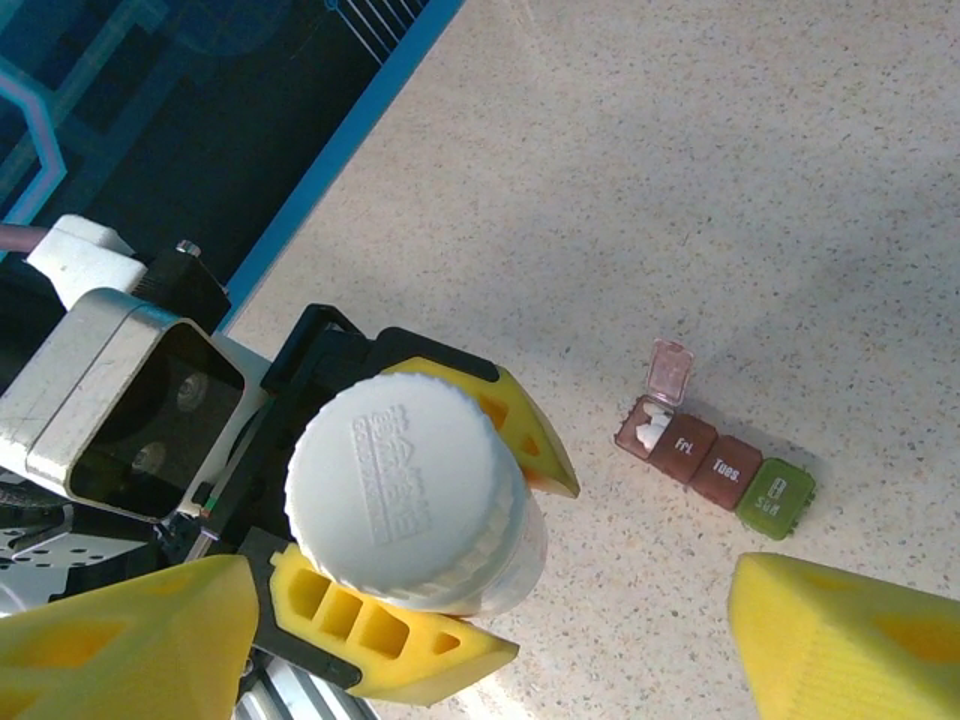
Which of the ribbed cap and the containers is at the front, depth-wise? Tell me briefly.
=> The ribbed cap is in front.
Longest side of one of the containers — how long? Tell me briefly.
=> Probably 3.9 cm.
